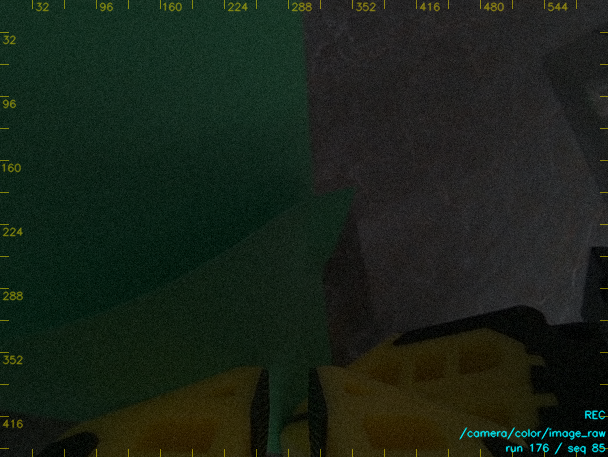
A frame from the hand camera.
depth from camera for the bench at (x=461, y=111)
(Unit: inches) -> 6.2
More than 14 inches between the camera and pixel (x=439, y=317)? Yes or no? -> No.
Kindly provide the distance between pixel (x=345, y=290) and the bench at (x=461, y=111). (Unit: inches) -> 3.0
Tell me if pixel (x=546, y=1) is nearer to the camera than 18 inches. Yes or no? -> Yes.
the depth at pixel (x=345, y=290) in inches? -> 5.2
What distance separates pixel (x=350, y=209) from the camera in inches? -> 5.0
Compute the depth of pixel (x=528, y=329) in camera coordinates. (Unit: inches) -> 4.3
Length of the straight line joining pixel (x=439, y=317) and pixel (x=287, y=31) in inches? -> 4.5
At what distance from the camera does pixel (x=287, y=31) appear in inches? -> 4.0
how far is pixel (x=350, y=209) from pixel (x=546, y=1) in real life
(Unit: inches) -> 5.4
